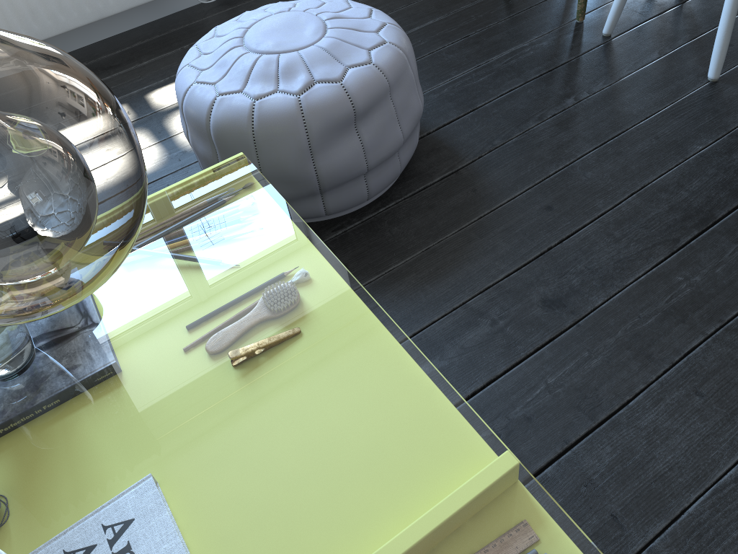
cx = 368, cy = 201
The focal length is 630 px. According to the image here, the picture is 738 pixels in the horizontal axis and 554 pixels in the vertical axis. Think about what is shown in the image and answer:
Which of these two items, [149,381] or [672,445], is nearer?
[672,445]

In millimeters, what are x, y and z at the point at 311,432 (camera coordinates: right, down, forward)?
(-926, 3732, 10256)

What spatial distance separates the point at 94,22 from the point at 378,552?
4.22m

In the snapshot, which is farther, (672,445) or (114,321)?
(114,321)

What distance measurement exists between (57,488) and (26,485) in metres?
0.45

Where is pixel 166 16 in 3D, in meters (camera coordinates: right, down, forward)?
(-0.82, -0.75, 2.58)

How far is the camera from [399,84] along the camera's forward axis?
1456 mm

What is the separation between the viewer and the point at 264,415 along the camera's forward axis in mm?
10373

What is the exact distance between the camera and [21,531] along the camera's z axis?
9.47m

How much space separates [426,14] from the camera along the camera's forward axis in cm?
231

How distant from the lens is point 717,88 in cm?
176

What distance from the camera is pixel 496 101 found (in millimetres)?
1851

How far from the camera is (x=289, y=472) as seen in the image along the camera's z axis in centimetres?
1012

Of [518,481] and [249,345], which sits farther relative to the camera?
[249,345]

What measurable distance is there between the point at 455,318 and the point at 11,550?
10881 millimetres

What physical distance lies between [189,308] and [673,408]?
33.6 ft

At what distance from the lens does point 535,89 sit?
187 cm

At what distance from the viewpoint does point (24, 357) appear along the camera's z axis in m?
0.82

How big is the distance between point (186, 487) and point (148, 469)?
0.66m

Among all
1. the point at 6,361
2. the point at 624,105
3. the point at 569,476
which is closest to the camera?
the point at 6,361

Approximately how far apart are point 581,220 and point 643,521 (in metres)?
0.66

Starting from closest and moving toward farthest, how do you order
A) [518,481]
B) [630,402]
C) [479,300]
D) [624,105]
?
1. [630,402]
2. [479,300]
3. [624,105]
4. [518,481]

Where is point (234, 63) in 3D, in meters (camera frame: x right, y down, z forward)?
(-0.31, -0.31, 1.44)
